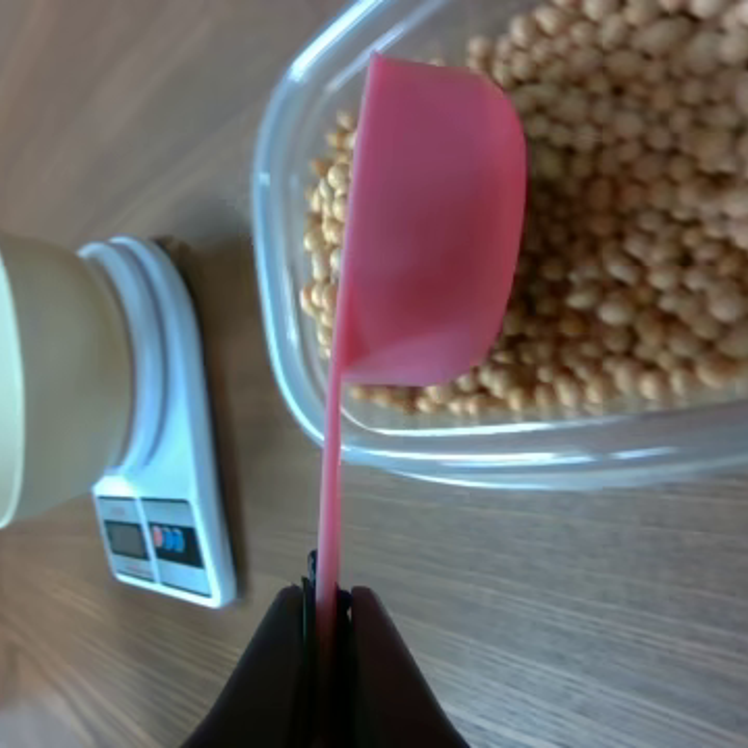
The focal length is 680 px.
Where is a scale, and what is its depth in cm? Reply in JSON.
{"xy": [158, 491], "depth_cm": 38.8}
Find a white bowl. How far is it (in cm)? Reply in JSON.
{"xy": [38, 364], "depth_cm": 31.0}
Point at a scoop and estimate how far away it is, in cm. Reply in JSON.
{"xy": [435, 208], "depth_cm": 11.9}
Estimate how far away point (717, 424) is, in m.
0.113
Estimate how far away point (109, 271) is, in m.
0.374
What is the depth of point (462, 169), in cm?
12.1
